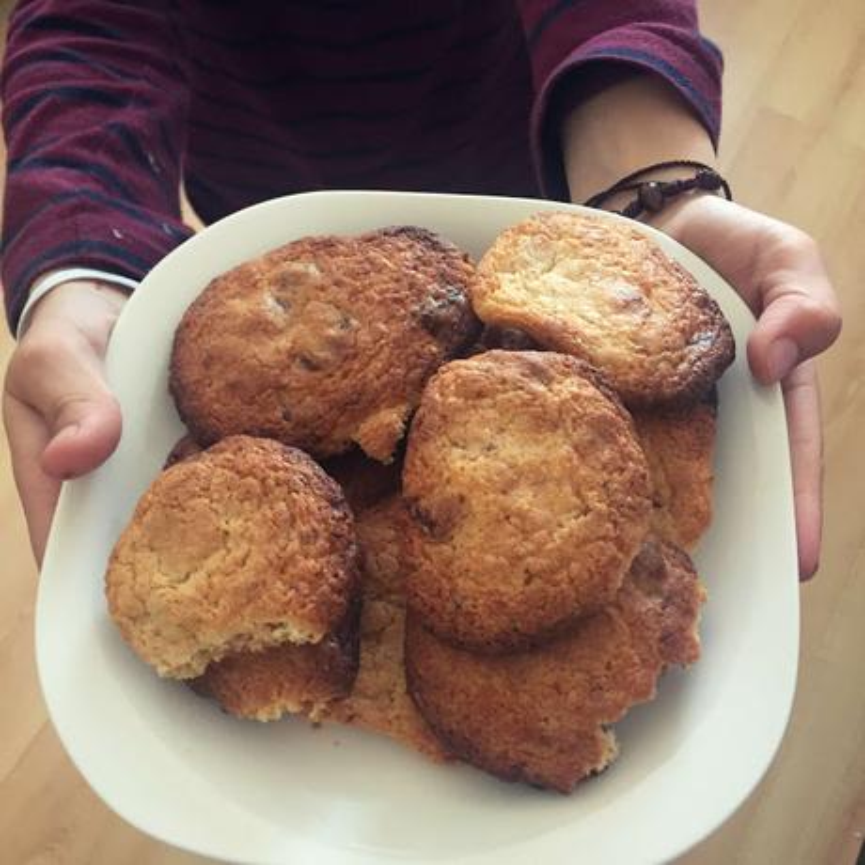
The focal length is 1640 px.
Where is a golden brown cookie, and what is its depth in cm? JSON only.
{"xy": [324, 341], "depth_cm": 53.7}
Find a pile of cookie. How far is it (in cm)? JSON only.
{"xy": [439, 487], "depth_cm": 50.5}
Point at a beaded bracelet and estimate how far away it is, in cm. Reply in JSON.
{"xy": [660, 188], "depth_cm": 61.0}
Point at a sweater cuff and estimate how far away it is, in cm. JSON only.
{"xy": [613, 70], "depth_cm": 61.8}
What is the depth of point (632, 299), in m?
0.54
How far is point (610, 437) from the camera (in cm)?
50.3
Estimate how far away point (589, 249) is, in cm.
55.3
